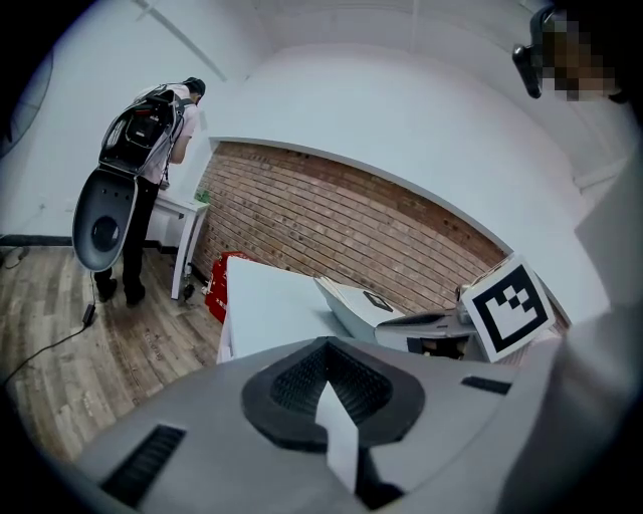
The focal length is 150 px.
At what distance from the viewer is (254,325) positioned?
223 mm

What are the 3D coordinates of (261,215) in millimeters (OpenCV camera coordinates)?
(-477, -334, 1112)

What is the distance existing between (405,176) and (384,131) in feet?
1.14

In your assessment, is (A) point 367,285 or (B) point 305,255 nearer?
(A) point 367,285

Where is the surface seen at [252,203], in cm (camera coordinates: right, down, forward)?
(-57.4, -45.0, 113.7)

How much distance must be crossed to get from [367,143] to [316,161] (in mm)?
388

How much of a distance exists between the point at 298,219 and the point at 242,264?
0.69 metres

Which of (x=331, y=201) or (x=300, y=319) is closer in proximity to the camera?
(x=300, y=319)

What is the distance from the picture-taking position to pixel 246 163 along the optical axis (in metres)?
1.17

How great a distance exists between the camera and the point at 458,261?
781mm

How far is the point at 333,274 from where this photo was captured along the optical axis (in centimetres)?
97.7

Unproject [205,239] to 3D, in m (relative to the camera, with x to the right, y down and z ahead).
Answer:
(-1.163, -0.186, 1.281)

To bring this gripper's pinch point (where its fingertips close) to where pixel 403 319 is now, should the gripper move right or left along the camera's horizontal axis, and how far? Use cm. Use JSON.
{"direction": "right", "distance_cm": 10.1}

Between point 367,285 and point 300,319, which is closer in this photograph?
point 300,319

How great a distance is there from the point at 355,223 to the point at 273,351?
936 mm

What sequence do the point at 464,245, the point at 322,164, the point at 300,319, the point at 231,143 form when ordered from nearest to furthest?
1. the point at 300,319
2. the point at 464,245
3. the point at 322,164
4. the point at 231,143

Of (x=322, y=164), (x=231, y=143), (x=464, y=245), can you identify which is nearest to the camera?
(x=464, y=245)

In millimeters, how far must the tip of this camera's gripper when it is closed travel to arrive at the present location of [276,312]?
214

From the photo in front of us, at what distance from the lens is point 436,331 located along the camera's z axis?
12.2cm

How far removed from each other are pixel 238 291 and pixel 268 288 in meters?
0.09

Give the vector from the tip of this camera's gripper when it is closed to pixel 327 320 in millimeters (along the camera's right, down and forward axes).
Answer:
(2, 99, 243)

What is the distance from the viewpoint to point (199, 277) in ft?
4.21

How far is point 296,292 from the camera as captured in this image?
0.43m

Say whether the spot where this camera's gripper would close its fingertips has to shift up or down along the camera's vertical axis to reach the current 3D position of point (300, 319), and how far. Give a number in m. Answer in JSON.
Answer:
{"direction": "down", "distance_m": 0.077}

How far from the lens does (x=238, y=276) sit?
34.3 centimetres

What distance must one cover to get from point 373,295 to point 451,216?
731 mm

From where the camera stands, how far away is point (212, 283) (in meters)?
1.02
